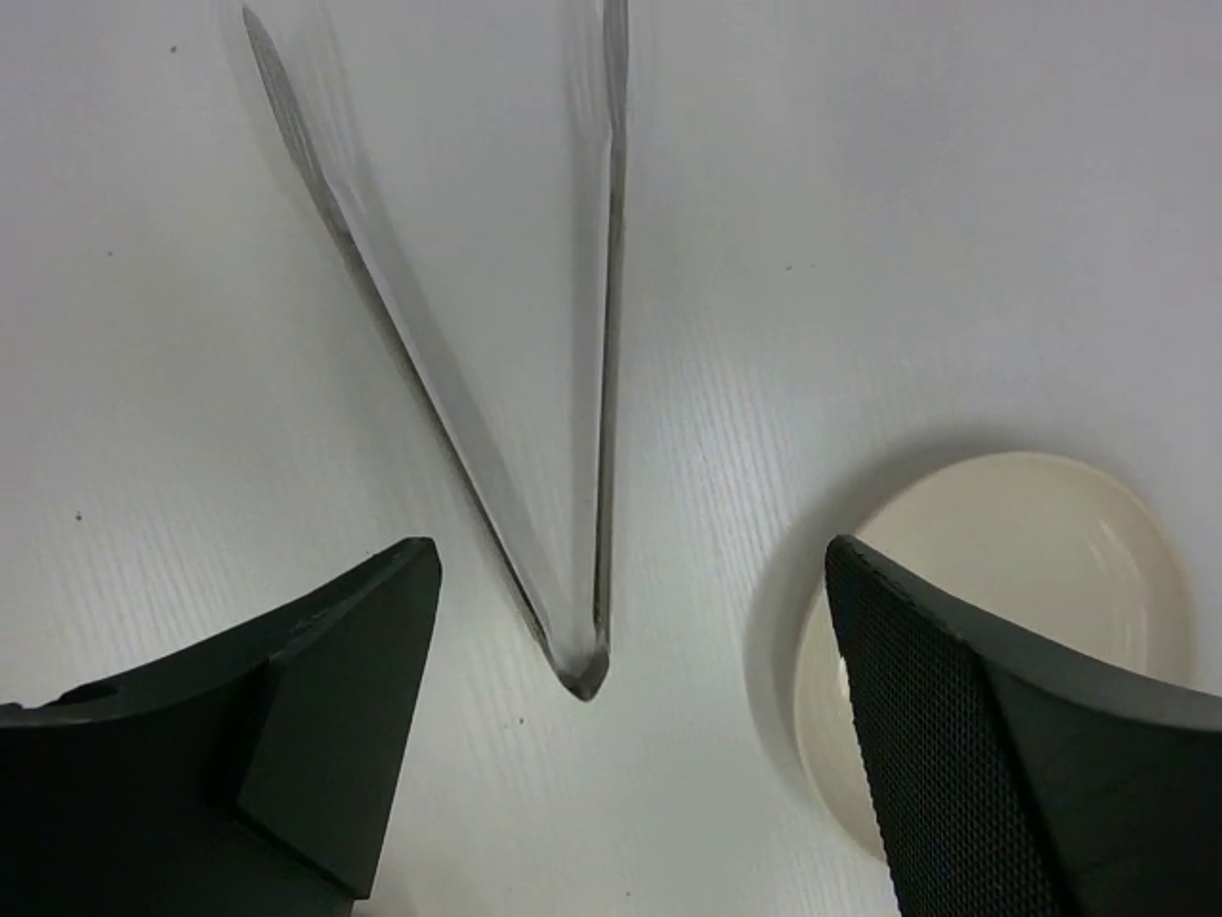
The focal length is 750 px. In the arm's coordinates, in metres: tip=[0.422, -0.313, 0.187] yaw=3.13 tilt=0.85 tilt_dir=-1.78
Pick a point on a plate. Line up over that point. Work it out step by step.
Plate: at (1033, 535)
Spot straight below the gripper: (547, 492)
Gap right in the image ≈ 0.223 m
Gap up in the image ≈ -0.025 m
Image right, in the arm's axes = (cos(yaw), sin(yaw)) = (cos(3.13), sin(3.13)) = (-1.000, 0.012)
Image up, in the arm's axes = (-sin(yaw), cos(yaw)) = (-0.012, -1.000)
Move = gap right × image right + gap up × image up = 0.223 × (-1.000, 0.012) + (-0.025) × (-0.012, -1.000) = (-0.223, 0.028) m
Goal = tip + move = (0.422, -0.313) + (-0.223, 0.028) = (0.199, -0.285) m
Distance to move = √((-0.223)² + 0.028²) = 0.225 m
Already lined up (within 0.02 m)? 0.225 ≥ 0.02, so no
